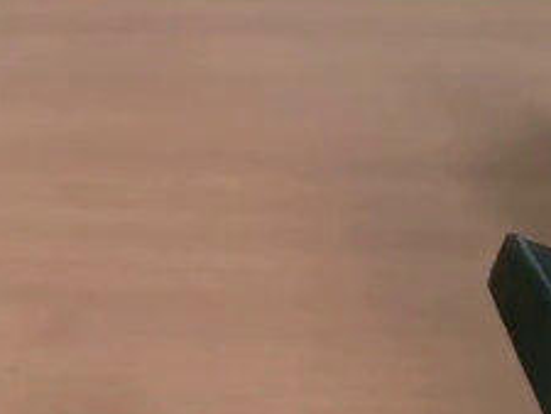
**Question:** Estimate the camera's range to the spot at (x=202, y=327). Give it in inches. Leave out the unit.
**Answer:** 17.1

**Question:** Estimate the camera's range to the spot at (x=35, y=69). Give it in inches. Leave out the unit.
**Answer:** 25.6

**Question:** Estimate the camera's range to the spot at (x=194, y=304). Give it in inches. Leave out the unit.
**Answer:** 17.6

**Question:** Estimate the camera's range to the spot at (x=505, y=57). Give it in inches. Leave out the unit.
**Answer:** 28.9

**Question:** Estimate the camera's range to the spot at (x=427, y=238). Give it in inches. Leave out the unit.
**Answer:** 20.4

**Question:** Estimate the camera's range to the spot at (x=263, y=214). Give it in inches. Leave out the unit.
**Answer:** 20.5

